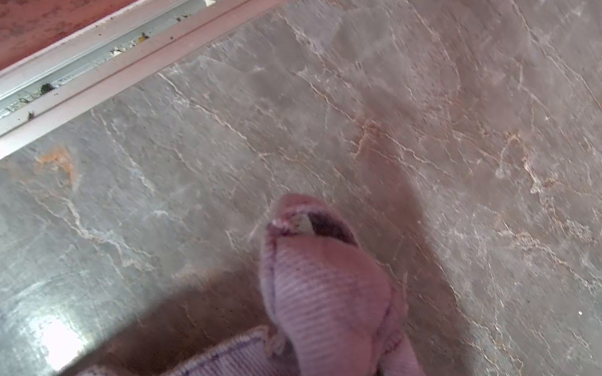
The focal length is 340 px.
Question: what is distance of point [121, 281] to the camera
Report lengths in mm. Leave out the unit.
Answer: 169

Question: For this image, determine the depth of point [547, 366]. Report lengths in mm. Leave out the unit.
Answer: 193

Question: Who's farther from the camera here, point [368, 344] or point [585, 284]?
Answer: point [585, 284]

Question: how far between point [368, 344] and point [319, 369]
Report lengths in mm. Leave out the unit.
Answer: 16

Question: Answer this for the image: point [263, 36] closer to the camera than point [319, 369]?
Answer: no

